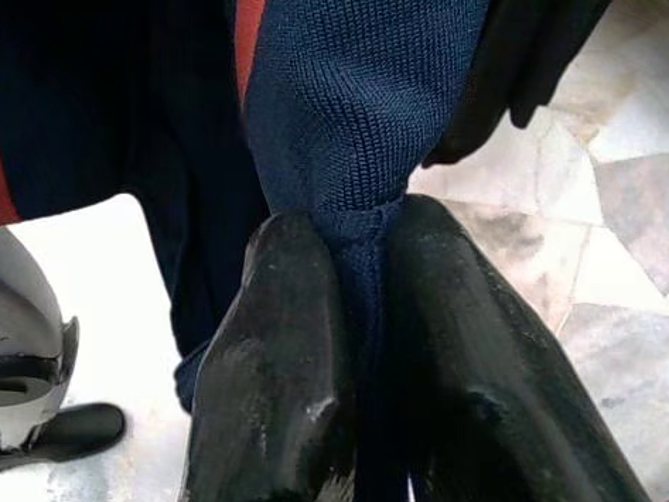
Query: Less than 1 in between the lens and the spot at 309,275?
Result: No.
Query: the depth at the spot at 299,54 (inches)?
Result: 3.3 in.
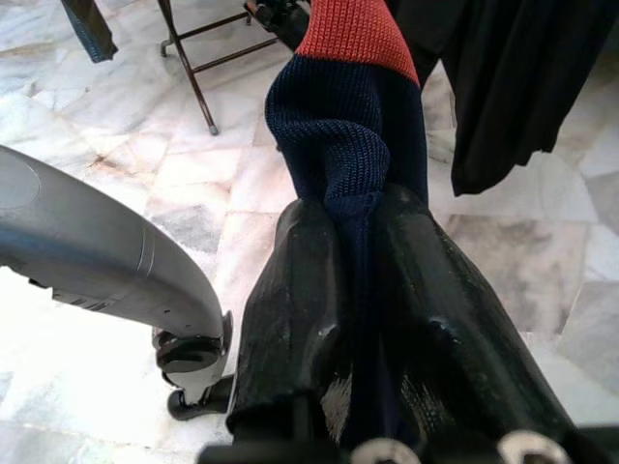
Query: Less than 13 in between the lens and the spot at 181,342?
Result: No.
Query: the depth at the spot at 202,135 (inches)?
Result: 44.4 in.
